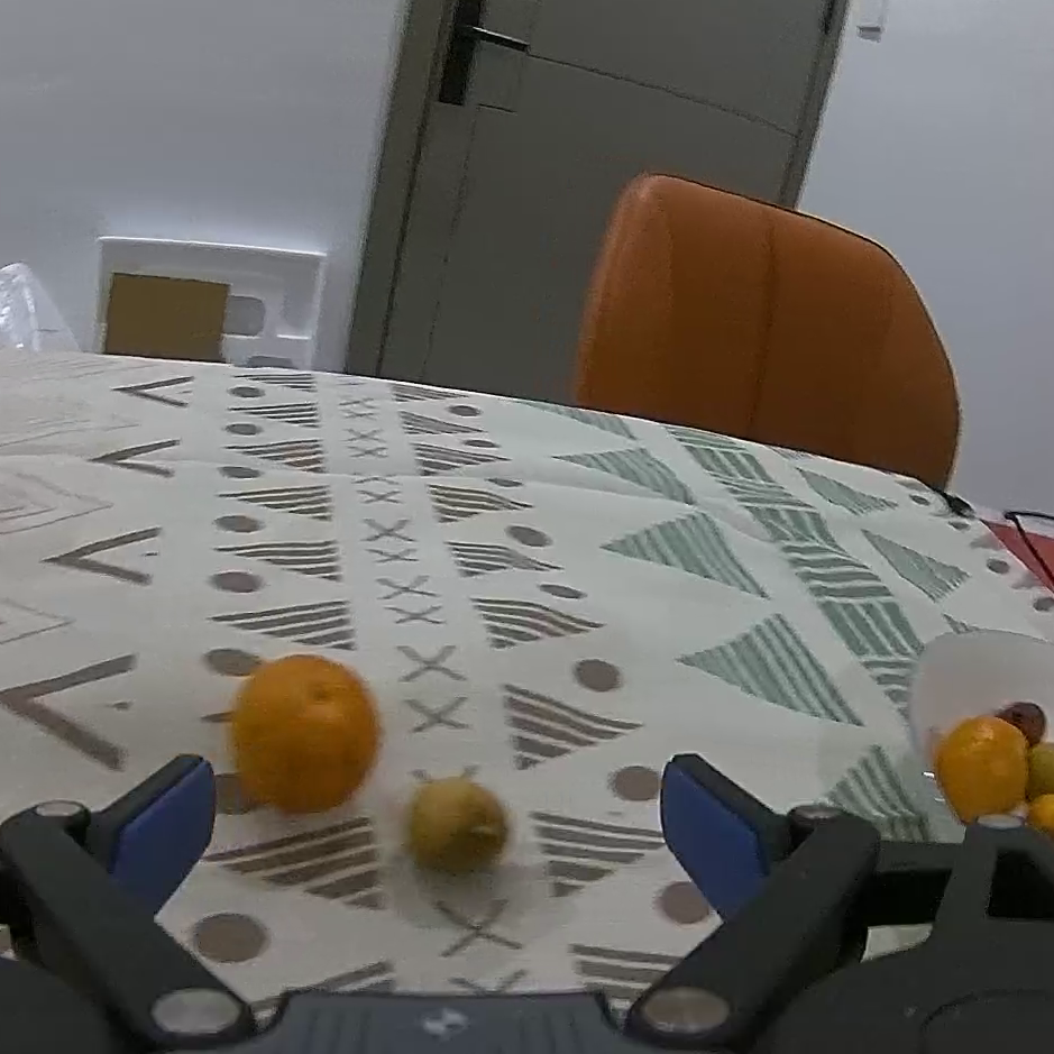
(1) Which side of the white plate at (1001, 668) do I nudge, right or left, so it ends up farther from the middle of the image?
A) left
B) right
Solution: A)
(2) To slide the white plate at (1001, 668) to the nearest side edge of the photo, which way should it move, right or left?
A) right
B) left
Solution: A)
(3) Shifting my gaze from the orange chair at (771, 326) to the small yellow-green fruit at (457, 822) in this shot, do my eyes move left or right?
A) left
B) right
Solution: A)
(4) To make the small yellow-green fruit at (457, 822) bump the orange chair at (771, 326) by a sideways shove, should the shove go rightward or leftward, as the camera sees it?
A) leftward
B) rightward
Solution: B)
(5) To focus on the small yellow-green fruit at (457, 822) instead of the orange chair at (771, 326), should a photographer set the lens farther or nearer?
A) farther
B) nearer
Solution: B)
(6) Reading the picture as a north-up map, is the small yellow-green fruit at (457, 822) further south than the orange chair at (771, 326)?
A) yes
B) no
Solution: A)
